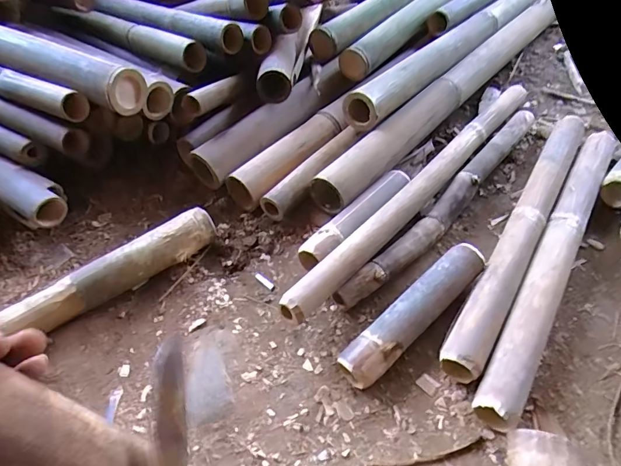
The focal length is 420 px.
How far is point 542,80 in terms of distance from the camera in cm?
110.8

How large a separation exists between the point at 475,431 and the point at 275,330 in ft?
1.000

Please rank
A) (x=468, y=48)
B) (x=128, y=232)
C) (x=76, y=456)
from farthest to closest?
(x=468, y=48), (x=128, y=232), (x=76, y=456)

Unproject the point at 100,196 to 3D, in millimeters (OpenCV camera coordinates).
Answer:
(-439, -76, 872)

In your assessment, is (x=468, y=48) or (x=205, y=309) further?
(x=468, y=48)

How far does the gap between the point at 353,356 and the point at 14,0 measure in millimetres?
1101

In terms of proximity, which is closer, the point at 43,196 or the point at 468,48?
the point at 43,196

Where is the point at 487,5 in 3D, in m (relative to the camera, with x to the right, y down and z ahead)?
(0.499, -0.642, 1.181)

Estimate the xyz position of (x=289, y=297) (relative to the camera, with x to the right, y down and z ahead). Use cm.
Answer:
(-3.0, 9.0, 58.0)

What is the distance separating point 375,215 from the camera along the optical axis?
2.304 feet

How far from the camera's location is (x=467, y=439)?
51.2 cm

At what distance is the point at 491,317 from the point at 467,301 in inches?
1.63

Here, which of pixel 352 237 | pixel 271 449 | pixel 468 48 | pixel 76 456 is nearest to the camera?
pixel 76 456

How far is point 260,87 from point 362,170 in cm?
28.8

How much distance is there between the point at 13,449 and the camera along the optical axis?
8.44 inches

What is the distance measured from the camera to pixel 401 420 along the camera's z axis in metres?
0.541

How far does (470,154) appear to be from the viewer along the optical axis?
85.3 cm

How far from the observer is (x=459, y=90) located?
0.944m

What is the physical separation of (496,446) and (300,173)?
531 mm

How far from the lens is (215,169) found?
2.805 ft

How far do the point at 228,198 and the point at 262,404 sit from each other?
0.447 meters

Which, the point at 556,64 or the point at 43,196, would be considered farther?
the point at 556,64

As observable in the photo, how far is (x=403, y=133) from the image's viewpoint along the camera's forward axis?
832mm
